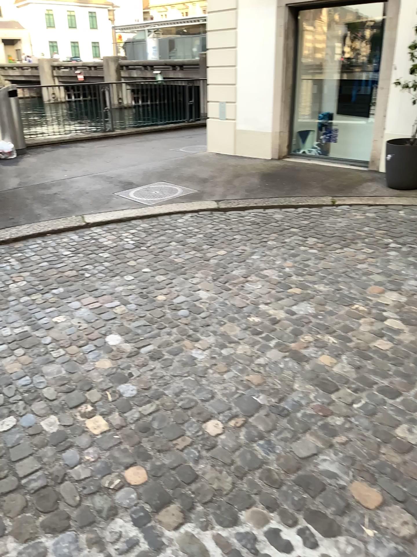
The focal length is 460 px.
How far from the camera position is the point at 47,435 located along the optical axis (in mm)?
2076

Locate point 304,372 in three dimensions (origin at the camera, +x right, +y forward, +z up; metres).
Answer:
(0.49, 2.41, -0.49)

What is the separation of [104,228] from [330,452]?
3.69 m

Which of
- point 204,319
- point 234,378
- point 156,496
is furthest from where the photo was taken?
point 204,319

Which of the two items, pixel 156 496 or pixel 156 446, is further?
pixel 156 446

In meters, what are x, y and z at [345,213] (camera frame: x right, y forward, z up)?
(1.46, 4.98, 0.68)

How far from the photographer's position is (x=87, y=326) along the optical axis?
118 inches

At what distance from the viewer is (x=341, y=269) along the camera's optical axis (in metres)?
3.61

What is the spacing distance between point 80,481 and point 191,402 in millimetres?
616

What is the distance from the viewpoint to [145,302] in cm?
327

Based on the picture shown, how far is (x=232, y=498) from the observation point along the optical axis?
1710mm

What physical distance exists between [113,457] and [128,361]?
0.72 m

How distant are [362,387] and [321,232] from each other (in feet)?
7.86

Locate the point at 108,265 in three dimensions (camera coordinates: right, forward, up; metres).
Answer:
(-0.87, 3.98, 0.10)

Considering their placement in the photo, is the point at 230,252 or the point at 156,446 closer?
the point at 156,446

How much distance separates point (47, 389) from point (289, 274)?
1.97 m

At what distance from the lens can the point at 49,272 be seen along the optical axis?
3.94 meters

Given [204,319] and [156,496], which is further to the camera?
[204,319]

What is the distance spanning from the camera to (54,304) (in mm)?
3334

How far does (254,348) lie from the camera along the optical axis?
104 inches

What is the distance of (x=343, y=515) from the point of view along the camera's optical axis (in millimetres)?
1620

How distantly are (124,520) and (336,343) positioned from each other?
1.51m

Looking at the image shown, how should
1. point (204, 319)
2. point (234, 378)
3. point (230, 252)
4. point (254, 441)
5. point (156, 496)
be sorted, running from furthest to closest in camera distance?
1. point (230, 252)
2. point (204, 319)
3. point (234, 378)
4. point (254, 441)
5. point (156, 496)
